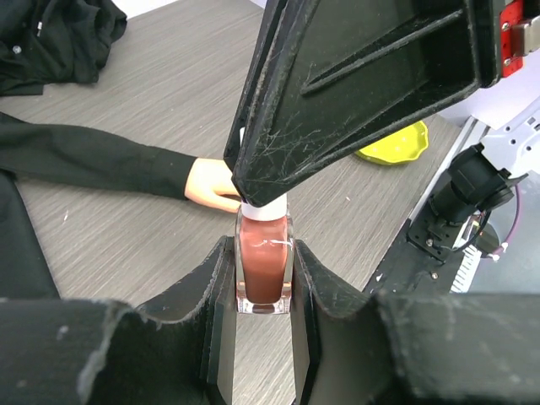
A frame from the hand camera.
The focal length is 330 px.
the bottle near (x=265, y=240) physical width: 1.9 centimeters.
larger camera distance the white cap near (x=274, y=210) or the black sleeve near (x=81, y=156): The black sleeve.
